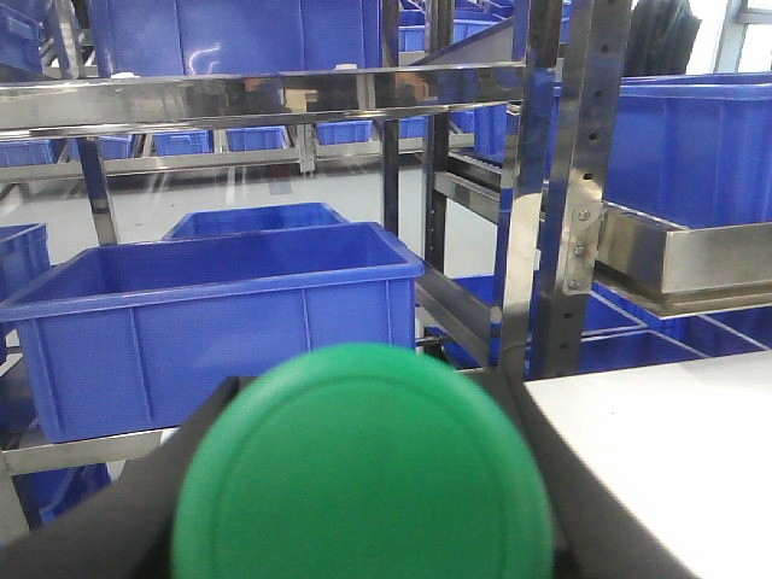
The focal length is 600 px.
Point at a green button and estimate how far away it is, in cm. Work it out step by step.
Pixel: (362, 483)
Edge pixels: (192, 461), (533, 461)
Span in pixels = 533 - 192 = 341 px
Physical span ≈ 4.4 cm
Depth = focal length × physical span / span in pixels = 600 × 4.4 / 341 = 7.7 cm
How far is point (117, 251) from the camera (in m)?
0.964
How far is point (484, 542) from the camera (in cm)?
7.3
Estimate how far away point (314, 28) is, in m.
0.966
